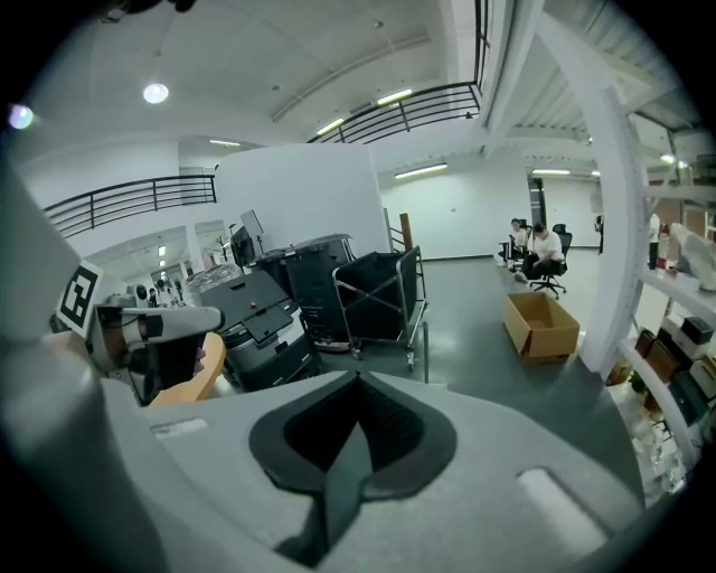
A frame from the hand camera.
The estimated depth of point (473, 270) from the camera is 2.92m.
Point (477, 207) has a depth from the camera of 3.27m.
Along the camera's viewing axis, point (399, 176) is 3.36m out.
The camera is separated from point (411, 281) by 1.33m.
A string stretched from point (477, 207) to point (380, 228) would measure 3.14m.
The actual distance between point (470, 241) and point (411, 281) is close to 3.39m.
